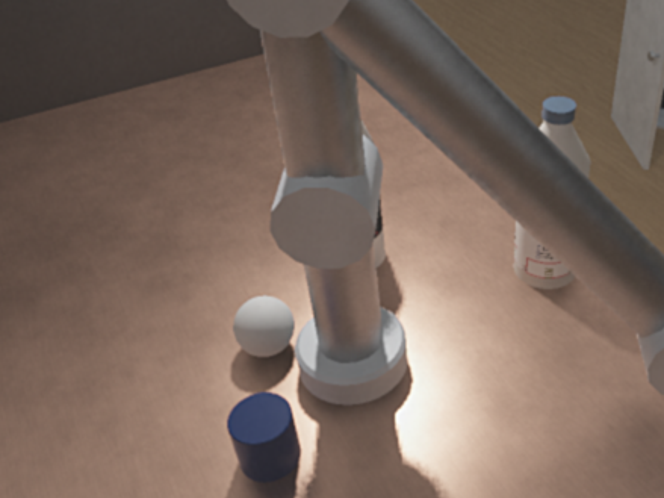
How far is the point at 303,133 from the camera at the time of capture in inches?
20.58

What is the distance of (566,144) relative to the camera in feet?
2.175

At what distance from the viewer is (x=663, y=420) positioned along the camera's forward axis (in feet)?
2.024

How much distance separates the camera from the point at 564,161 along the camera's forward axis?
0.505m

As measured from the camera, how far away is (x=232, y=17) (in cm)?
119.8

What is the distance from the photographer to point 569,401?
64.6 centimetres

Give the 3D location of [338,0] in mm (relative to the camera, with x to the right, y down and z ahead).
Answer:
(4, -146, 444)

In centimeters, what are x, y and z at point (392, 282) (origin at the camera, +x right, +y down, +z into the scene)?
(6.5, 3.6, 79.6)

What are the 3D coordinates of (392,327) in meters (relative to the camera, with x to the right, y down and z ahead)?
(0.057, 0.073, 0.696)

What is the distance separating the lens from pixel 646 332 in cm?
54.9

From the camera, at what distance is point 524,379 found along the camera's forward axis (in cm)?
67.3

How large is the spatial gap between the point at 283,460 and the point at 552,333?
283 mm

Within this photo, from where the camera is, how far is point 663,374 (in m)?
0.548
